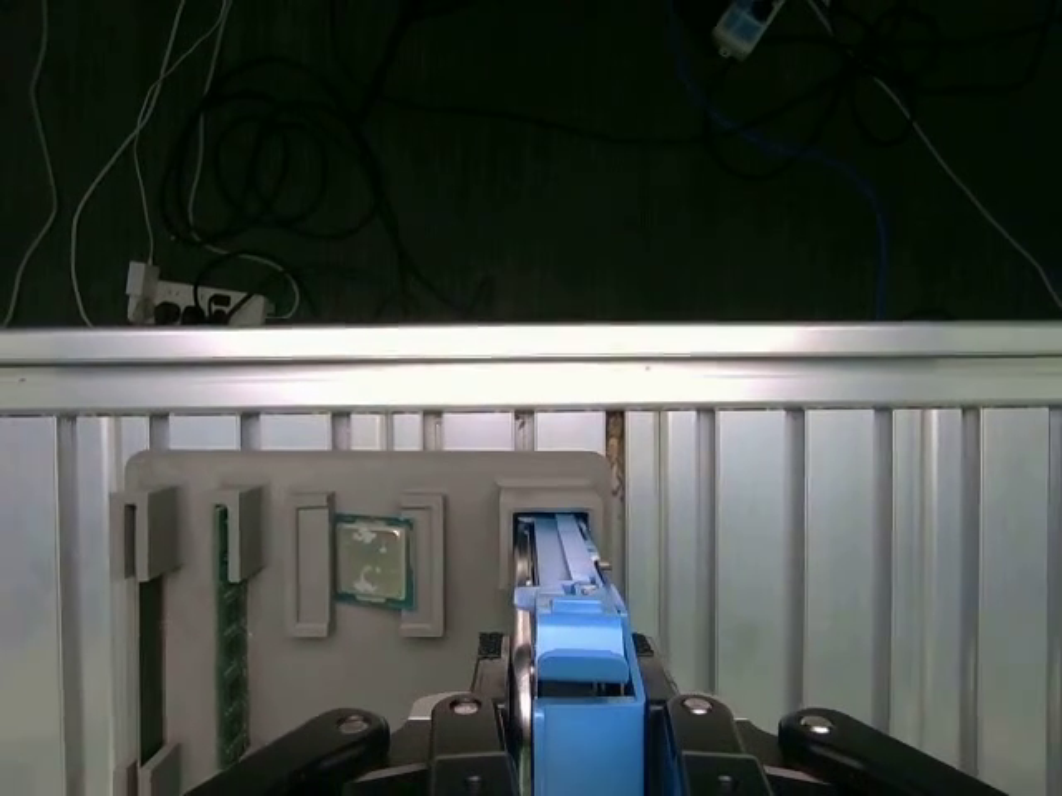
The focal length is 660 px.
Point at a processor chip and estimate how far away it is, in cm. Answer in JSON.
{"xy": [374, 561], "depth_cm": 27.0}
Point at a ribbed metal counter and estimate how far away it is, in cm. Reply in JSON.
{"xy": [862, 548], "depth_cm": 29.2}
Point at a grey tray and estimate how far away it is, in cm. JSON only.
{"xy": [448, 483], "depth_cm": 27.8}
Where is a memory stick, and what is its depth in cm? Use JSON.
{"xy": [229, 640], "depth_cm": 26.3}
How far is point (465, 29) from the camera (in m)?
1.105
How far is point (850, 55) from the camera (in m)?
1.117
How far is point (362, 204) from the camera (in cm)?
111.7
